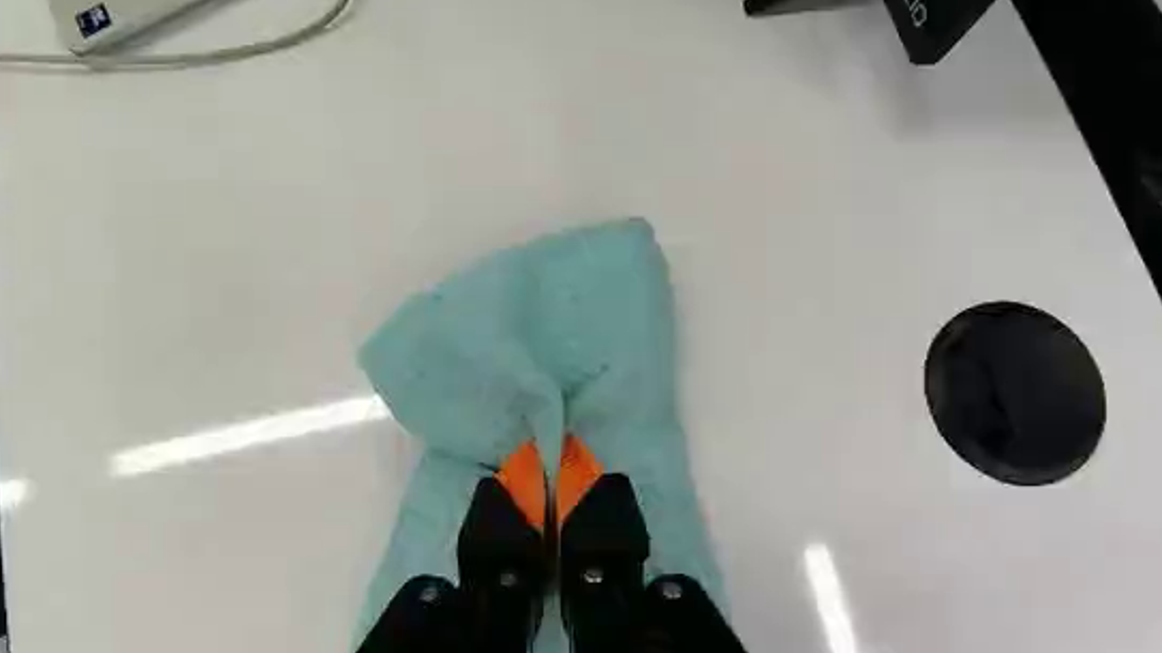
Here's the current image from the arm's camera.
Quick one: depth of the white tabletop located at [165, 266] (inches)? 10.4 inches
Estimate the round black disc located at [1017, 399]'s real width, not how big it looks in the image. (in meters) 0.090 meters
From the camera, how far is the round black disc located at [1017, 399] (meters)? 0.245 meters
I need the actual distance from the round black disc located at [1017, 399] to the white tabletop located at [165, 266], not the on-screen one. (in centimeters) 43.3 centimeters
